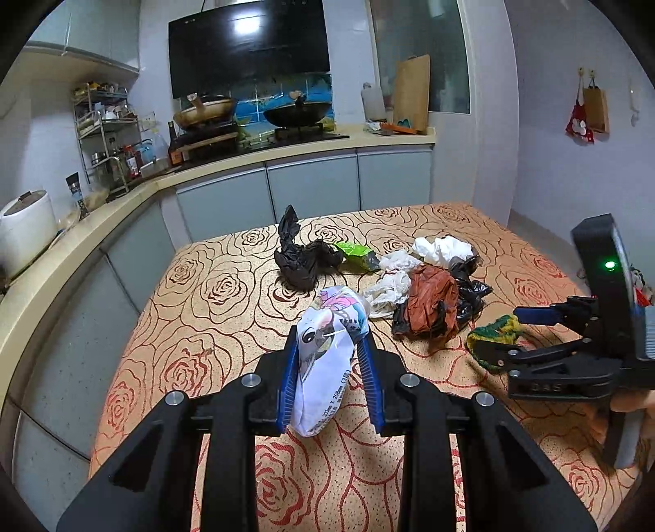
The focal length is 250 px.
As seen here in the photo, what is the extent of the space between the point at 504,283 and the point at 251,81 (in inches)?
57.78

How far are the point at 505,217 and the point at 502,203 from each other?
0.309 feet

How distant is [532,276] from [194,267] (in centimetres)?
54.2

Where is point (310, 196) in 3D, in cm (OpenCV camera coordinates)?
(-6.7, -29.8, 96.5)

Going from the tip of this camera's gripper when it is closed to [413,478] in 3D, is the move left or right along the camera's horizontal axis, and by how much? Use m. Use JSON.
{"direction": "right", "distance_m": 0.020}

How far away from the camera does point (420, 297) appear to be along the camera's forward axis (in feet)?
0.767

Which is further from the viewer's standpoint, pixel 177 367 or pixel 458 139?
pixel 458 139

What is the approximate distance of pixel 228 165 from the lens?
32.11 inches

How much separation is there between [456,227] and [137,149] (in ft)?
4.732

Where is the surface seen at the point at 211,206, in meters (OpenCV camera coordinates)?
(-0.441, -0.252, 0.869)

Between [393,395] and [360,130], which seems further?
[360,130]

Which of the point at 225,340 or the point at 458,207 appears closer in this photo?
the point at 225,340

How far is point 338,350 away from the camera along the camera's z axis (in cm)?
10.0

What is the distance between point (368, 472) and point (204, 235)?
986mm

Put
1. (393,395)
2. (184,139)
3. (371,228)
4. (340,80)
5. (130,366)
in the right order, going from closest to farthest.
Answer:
(393,395) → (130,366) → (371,228) → (184,139) → (340,80)

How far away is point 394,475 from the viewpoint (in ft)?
0.424

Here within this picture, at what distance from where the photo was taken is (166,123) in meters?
1.009

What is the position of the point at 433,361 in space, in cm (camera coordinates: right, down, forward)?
(9.8, 8.2, 20.8)

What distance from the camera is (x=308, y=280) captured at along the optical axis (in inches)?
11.79

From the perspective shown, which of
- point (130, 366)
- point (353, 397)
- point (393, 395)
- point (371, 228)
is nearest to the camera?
point (393, 395)

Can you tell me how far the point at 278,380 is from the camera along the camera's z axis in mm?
80

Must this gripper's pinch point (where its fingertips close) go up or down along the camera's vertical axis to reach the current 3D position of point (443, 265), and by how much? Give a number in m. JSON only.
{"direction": "up", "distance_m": 0.044}

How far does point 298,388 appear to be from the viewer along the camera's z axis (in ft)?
0.309

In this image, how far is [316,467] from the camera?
0.142 m

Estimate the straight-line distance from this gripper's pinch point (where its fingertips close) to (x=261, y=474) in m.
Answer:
0.124

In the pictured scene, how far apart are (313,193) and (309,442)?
916 mm

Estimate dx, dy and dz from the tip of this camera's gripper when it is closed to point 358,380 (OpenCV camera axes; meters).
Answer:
(0.028, 0.059, 0.073)
